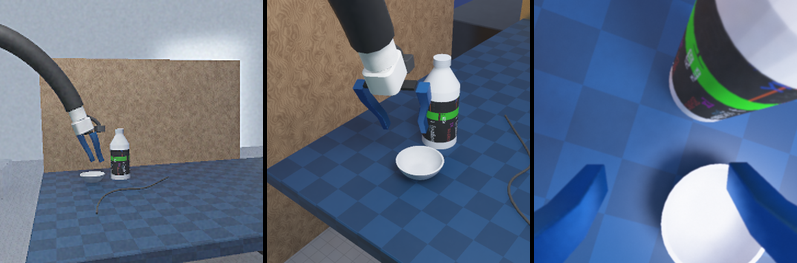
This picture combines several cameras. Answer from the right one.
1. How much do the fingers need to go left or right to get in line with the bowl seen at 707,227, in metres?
Right: 0.034m
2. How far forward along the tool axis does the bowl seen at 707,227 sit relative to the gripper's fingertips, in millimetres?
About 38mm
